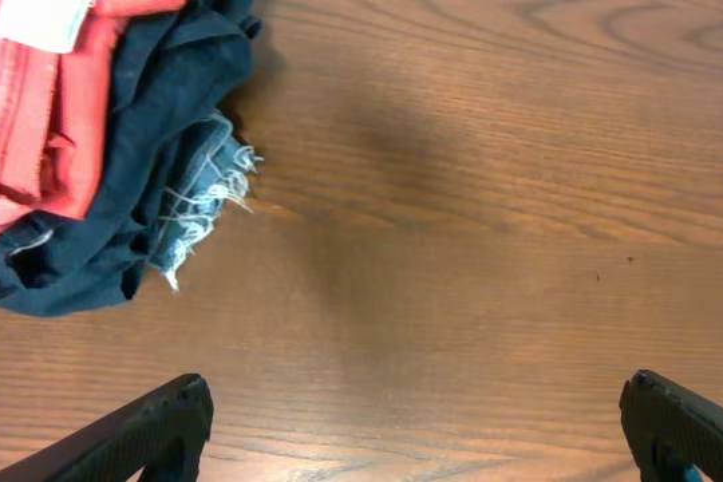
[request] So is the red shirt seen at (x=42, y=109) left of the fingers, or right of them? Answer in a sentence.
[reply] To center on the red shirt seen at (x=42, y=109), the arm must translate left.
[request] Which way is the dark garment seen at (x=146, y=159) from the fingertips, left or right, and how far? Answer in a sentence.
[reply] To line the gripper up with the dark garment seen at (x=146, y=159), it needs to move 16.1 cm left.
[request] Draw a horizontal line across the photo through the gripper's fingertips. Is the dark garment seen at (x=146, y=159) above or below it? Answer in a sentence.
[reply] The dark garment seen at (x=146, y=159) appears above the gripper's fingertips in the photo.
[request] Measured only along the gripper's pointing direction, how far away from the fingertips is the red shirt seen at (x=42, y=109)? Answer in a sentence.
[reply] Depth-wise, along the approach, the red shirt seen at (x=42, y=109) lies in front of the fingers by 14.8 cm.
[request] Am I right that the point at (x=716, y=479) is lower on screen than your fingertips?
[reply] Yes.
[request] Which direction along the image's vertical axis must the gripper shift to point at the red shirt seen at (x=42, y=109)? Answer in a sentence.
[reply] In the camera picture, the jaws need to travel toward the red shirt seen at (x=42, y=109) by going up.
